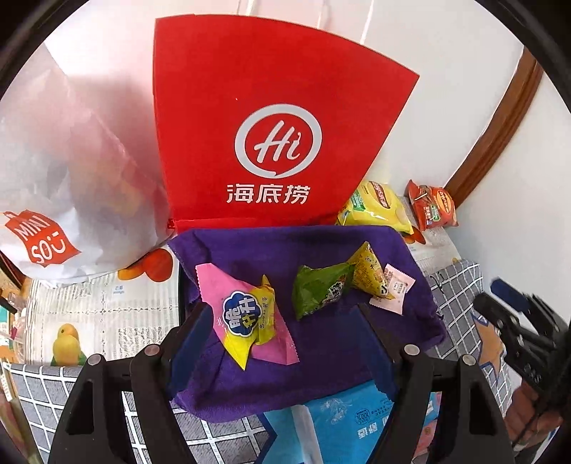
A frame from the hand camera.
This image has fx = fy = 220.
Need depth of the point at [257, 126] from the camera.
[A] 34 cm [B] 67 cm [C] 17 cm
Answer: [C] 17 cm
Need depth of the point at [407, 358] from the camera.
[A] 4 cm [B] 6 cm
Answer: [B] 6 cm
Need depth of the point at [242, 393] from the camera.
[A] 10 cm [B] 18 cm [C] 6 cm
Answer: [B] 18 cm
